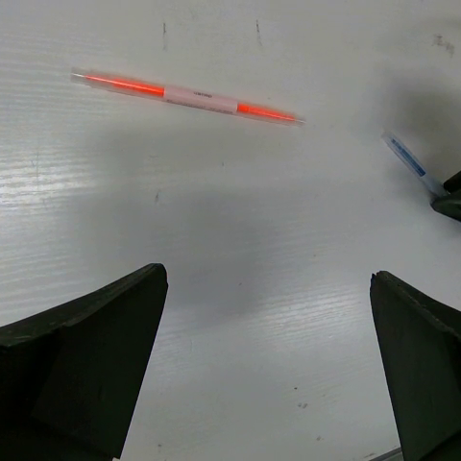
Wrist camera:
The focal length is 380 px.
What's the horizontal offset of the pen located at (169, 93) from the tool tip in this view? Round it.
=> Laterally, the pen located at (169, 93) lies away from the gripper tips by 0.07 m to the left.
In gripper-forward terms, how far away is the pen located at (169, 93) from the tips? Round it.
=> For the fingertips to be even with the pen located at (169, 93), the arm must advance 0.14 m.
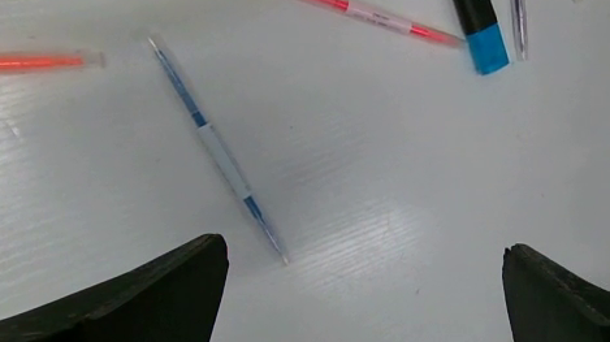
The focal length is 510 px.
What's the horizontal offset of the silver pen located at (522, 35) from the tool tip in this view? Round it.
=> Laterally, the silver pen located at (522, 35) lies away from the gripper tips by 0.11 m to the right.
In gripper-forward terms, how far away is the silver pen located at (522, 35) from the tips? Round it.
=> For the fingertips to be even with the silver pen located at (522, 35), the arm must advance 0.27 m.
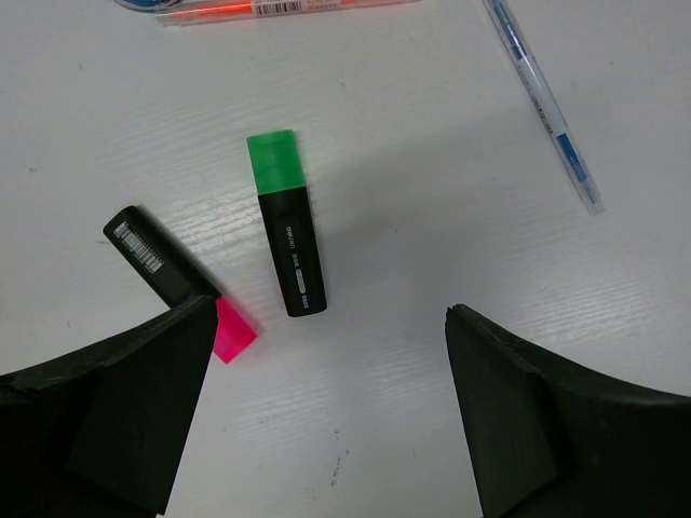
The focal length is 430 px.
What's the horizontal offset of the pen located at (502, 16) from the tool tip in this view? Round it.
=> Laterally, the pen located at (502, 16) lies away from the gripper tips by 0.09 m to the right.
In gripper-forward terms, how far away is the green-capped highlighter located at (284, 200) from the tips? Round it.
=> For the fingertips to be even with the green-capped highlighter located at (284, 200), the arm must advance 0.09 m.
